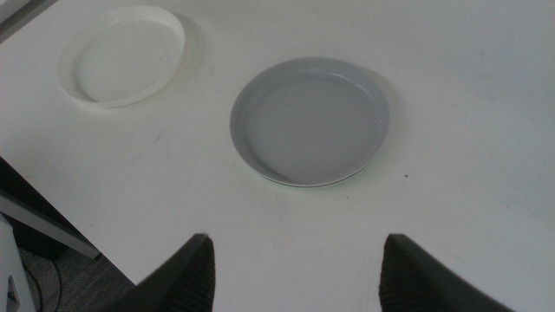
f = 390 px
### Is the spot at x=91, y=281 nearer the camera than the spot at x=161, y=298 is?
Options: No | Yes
No

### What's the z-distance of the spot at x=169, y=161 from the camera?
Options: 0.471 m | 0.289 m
0.471 m

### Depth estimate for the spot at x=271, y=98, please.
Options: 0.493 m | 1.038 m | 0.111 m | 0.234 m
0.493 m

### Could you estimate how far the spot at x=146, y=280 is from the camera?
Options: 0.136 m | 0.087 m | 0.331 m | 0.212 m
0.087 m

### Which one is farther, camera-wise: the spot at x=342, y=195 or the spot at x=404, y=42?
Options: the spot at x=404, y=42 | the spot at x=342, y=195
the spot at x=404, y=42

